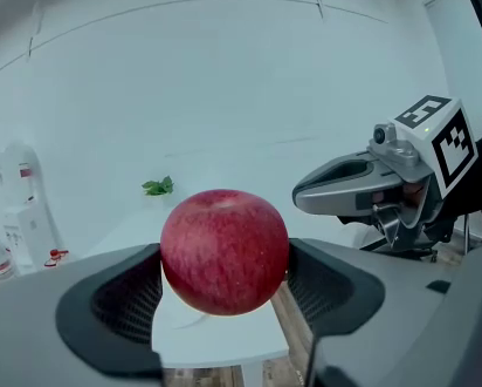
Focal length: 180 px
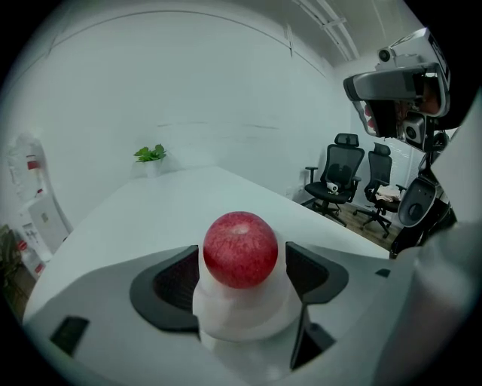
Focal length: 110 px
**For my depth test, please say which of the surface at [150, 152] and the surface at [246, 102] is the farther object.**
The surface at [246, 102]

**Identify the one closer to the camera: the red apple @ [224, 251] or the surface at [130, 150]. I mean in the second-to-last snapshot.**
The red apple @ [224, 251]

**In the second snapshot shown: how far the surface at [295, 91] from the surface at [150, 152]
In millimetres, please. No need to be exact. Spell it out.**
One thousand four hundred thirty-two millimetres

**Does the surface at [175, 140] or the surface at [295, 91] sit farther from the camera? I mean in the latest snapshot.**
The surface at [295, 91]

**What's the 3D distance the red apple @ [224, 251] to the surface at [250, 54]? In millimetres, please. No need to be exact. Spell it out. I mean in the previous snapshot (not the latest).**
One thousand two hundred seventeen millimetres

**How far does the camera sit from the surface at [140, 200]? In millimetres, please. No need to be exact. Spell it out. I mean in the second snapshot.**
Two hundred eighty-eight millimetres

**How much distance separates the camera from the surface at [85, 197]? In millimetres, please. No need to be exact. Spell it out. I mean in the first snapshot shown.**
Nine hundred seventy-six millimetres

